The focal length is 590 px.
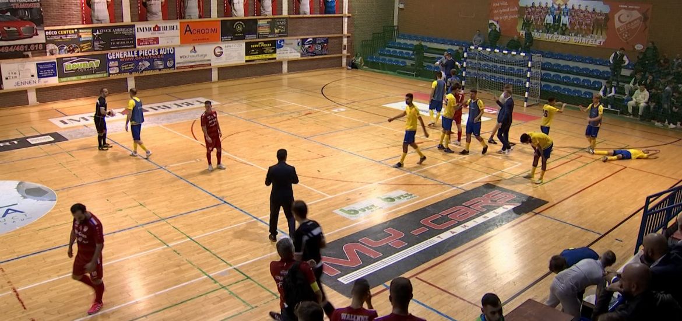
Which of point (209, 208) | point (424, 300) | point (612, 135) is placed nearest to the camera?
point (424, 300)

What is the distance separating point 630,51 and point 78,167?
2148 centimetres

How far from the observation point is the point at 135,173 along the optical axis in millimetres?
14008

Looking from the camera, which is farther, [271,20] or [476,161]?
[271,20]

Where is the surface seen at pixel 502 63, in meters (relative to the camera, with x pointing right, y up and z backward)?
(7.00, 4.18, -25.45)

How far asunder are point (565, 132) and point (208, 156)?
1168 cm

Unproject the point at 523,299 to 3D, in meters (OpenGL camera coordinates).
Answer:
(2.71, -2.06, -8.74)

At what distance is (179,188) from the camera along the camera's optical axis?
13.1 m

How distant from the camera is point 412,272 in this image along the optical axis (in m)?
9.49

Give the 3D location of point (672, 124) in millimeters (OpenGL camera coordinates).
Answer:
(11673, 1261, -20672)

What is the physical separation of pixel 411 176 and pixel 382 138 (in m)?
3.57

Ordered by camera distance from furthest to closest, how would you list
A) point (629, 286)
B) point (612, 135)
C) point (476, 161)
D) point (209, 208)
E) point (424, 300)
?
1. point (612, 135)
2. point (476, 161)
3. point (209, 208)
4. point (424, 300)
5. point (629, 286)

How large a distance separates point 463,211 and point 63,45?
16.5 m

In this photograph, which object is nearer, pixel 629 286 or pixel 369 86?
pixel 629 286

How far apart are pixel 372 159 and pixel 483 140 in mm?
3158

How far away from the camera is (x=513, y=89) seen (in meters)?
25.3

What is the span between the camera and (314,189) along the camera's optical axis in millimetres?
13078

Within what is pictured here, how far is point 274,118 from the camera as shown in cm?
1958

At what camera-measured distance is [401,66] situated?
30.4 meters

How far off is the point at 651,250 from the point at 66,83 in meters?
20.8

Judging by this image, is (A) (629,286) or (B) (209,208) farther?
(B) (209,208)

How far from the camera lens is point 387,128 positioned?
18750mm

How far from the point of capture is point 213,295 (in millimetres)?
8641
